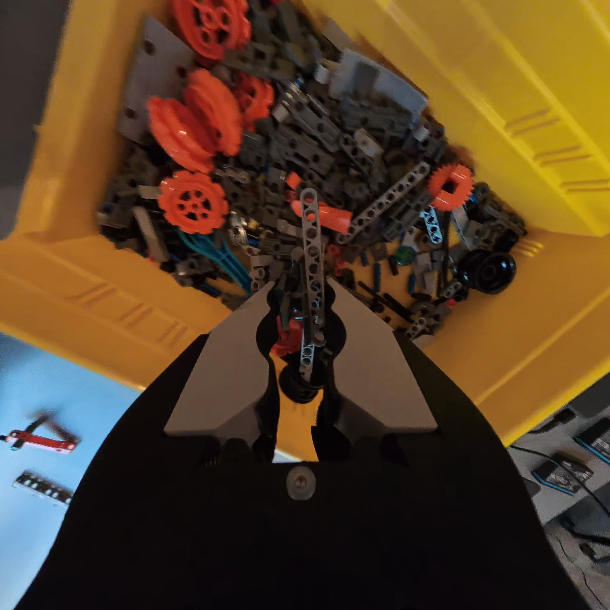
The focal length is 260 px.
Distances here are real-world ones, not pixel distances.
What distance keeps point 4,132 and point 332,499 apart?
27.8 centimetres

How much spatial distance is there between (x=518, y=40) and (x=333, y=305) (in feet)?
0.390

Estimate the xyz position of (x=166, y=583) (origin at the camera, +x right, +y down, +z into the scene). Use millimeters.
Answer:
(-21, 42, 39)

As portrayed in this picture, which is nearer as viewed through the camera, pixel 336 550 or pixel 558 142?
pixel 336 550

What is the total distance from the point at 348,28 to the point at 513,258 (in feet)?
0.564

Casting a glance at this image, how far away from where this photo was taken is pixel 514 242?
0.190 metres

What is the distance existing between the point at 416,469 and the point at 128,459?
0.209 feet

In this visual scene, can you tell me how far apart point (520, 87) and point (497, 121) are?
0.022m

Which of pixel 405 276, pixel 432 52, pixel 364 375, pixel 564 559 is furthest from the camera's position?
pixel 564 559

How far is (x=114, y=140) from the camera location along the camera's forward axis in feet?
0.491

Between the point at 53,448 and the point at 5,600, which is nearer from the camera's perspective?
the point at 53,448

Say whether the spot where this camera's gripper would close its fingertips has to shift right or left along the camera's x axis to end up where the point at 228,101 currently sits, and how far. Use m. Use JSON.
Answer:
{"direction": "left", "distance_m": 0.038}

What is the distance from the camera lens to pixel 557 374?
139 mm

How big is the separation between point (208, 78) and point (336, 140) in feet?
0.244

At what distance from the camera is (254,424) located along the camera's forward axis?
0.070 metres

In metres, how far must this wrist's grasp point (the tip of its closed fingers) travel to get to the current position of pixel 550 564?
0.131

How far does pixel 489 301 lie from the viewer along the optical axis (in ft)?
0.632

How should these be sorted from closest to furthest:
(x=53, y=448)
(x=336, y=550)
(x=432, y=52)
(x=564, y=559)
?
(x=336, y=550) < (x=432, y=52) < (x=53, y=448) < (x=564, y=559)

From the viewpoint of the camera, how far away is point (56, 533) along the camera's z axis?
1.096 feet

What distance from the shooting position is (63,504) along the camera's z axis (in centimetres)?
30.2

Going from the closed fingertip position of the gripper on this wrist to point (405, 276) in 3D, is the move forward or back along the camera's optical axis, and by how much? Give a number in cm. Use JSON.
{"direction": "forward", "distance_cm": 5.8}

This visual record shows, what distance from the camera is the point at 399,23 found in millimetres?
114

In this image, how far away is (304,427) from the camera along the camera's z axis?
6.45 inches

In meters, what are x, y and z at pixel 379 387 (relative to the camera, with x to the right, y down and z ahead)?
(0.022, 0.024, 0.074)

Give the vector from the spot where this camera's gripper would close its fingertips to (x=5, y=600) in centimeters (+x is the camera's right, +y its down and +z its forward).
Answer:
(-46.0, 46.8, 24.1)

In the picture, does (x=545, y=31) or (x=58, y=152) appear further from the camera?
(x=58, y=152)

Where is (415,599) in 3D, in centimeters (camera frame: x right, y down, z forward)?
(1.6, 4.3, 3.8)
